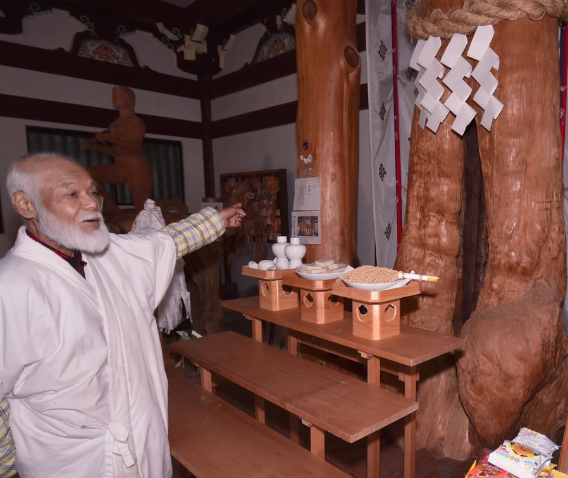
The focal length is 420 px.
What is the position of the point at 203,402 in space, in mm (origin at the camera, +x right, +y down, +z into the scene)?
(-408, 835, 2105)

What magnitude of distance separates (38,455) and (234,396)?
1.87 m

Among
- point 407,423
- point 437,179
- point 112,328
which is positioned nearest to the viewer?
point 112,328

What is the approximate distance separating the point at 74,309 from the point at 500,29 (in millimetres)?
2100

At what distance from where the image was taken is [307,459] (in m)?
1.62

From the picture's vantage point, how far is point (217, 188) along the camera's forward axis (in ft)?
20.3

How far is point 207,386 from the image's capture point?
2387mm

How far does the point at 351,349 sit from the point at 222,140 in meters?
4.32

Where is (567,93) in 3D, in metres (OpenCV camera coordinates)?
(1.46, -0.75, 2.19)

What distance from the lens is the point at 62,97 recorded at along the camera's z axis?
4.80 m

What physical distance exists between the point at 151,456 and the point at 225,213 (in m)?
1.15

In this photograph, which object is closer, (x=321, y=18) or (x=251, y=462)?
(x=251, y=462)

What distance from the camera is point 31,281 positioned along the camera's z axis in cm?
137

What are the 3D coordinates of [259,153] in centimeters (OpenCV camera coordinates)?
(-31, -107, 523)

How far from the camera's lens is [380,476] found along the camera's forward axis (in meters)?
2.09

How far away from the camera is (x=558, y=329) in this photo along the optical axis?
1.84m

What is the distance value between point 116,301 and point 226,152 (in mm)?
4484

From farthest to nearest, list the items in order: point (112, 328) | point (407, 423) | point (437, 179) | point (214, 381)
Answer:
point (214, 381) > point (437, 179) > point (407, 423) > point (112, 328)

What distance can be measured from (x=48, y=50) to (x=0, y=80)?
639 millimetres

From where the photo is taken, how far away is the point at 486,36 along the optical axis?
1.90 meters

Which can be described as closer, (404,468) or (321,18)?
(404,468)

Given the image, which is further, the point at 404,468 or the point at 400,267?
the point at 400,267

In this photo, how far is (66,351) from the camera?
4.53 feet
